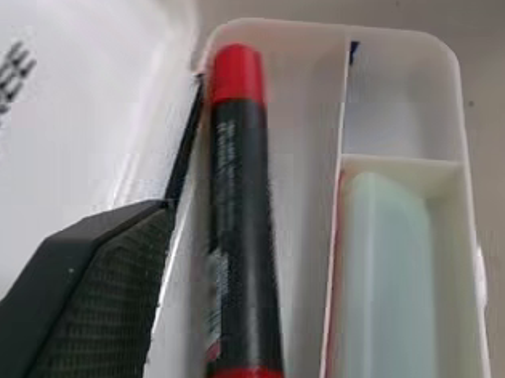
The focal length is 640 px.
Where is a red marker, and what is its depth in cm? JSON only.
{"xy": [242, 346], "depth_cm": 14.1}
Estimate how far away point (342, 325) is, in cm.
14.7
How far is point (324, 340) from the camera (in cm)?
14.8
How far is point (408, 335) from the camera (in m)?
0.15
